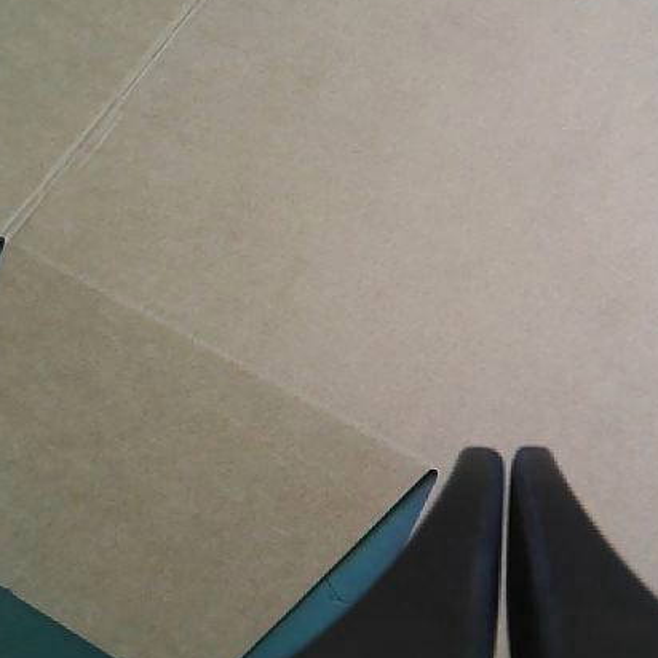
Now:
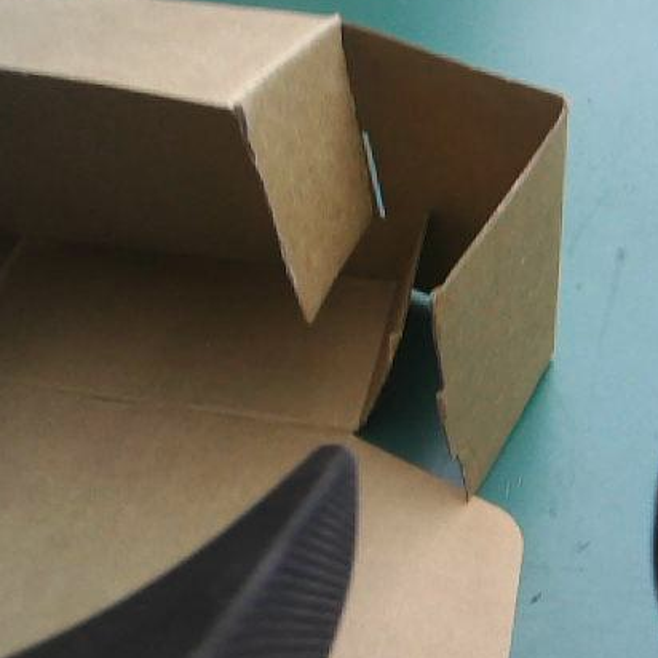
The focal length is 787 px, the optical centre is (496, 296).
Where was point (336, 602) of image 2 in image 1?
on the gripper
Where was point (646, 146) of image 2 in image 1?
out of view
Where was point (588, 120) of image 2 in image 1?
out of view
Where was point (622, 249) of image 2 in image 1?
out of view
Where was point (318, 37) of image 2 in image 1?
out of view
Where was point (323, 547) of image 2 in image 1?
on the gripper
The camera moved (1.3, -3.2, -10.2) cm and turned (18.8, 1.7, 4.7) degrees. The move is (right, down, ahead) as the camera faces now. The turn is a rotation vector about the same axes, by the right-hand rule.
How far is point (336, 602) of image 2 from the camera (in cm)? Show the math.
Same point in image 1: it moves with the camera, so can't triangulate
Estimated depth ~ 11.1 cm
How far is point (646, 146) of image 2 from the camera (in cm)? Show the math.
Same point in image 1: out of view, so can't triangulate
Estimated depth ~ 55.3 cm
